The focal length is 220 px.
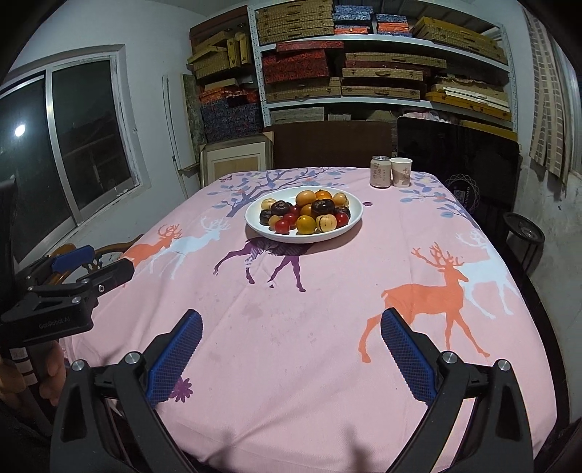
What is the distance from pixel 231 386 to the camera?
8.25 inches

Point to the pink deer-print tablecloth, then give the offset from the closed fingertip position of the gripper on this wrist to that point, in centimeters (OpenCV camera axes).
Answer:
(309,328), offset (2.0, 6.6, 14.4)

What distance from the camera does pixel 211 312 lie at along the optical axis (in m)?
0.309

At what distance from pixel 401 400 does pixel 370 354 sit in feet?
0.226

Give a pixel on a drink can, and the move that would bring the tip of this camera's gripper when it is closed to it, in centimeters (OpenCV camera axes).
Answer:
[380, 172], offset (25.8, -26.0, 47.1)

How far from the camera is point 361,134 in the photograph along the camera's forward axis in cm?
131.1

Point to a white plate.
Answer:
(255,226)

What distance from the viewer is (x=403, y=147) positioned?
1189 mm

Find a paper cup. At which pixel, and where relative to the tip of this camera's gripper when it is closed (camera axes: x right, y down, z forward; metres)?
[400,172], offset (0.322, -0.264, 0.461)

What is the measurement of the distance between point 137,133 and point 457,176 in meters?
2.167

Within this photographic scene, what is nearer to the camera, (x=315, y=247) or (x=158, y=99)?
(x=315, y=247)

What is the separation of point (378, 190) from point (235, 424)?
65.1cm

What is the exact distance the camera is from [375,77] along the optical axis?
1062 millimetres

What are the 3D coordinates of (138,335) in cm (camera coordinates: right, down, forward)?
(-23.9, 13.5, 26.6)

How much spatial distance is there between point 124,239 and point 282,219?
51.86 inches

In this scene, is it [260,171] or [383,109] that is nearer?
[260,171]

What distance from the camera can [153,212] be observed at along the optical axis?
1393 millimetres

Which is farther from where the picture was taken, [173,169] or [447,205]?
[173,169]

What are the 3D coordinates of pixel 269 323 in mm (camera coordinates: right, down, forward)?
(-31, 101, 286)

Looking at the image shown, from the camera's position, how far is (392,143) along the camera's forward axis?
4.169ft

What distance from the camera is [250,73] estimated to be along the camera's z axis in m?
1.515
